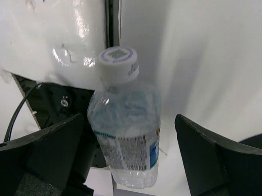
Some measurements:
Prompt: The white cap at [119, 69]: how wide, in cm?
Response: 3 centimeters

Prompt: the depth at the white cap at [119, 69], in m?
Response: 0.11 meters

